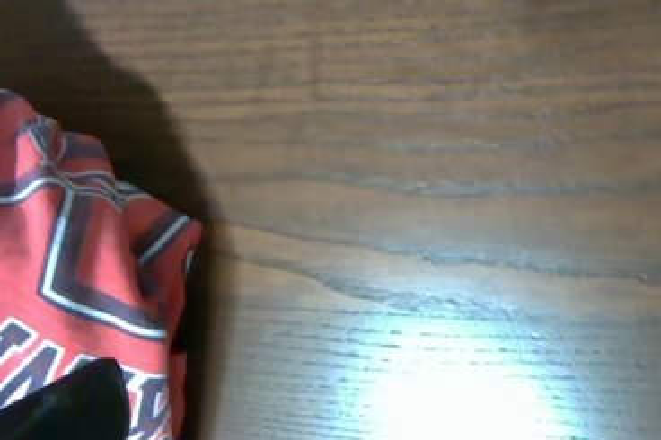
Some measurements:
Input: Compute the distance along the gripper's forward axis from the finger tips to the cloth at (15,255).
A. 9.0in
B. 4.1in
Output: B. 4.1in
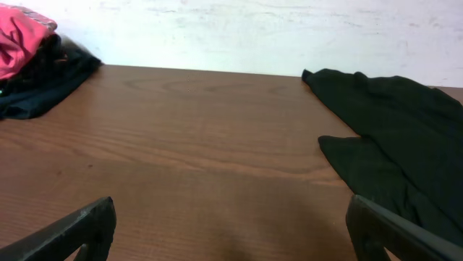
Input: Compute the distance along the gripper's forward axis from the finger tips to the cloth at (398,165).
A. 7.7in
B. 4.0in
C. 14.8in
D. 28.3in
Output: A. 7.7in
